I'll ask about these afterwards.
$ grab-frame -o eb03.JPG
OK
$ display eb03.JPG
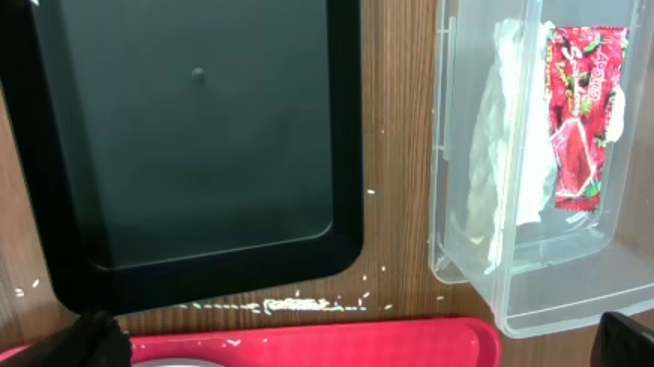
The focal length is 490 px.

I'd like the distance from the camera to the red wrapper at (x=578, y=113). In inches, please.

13.0

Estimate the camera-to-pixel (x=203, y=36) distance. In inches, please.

11.6

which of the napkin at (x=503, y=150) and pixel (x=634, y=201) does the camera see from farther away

pixel (x=634, y=201)

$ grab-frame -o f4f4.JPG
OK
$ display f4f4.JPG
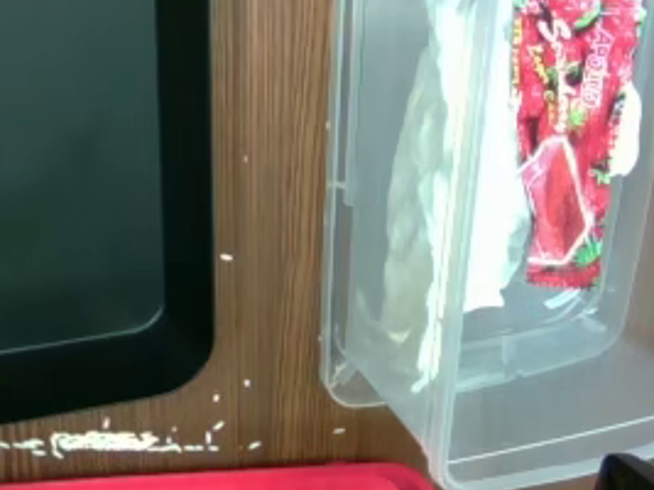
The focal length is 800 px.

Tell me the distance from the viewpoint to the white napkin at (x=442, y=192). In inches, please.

11.9

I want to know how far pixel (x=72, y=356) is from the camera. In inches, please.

13.3

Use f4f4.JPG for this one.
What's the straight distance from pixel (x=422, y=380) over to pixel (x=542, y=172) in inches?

4.3

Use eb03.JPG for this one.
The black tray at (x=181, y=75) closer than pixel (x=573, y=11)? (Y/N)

Y.

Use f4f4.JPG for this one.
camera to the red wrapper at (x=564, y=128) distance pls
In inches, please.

14.2

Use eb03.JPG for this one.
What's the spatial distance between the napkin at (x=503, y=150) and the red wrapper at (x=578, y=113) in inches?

3.5

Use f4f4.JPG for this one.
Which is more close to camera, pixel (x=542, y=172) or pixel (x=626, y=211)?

pixel (x=542, y=172)

